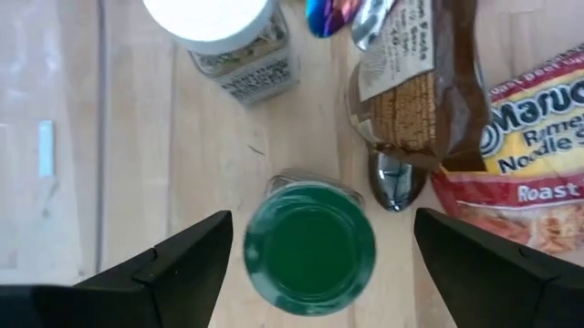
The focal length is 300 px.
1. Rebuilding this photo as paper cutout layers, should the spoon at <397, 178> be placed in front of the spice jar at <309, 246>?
no
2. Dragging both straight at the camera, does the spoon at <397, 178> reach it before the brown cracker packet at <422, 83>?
no
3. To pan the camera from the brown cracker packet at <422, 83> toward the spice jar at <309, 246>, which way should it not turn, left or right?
right
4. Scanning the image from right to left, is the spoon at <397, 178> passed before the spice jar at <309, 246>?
yes
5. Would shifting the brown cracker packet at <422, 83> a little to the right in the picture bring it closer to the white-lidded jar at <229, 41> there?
no
